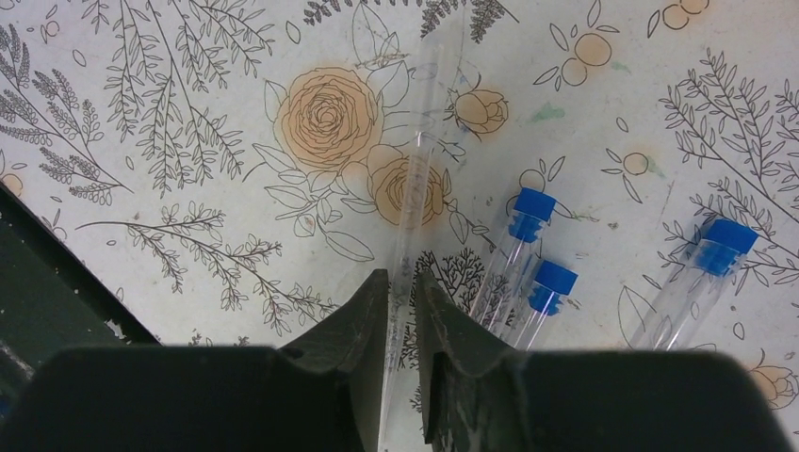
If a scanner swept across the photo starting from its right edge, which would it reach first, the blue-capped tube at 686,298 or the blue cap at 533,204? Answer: the blue-capped tube
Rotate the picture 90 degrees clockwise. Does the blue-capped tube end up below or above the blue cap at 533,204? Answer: below
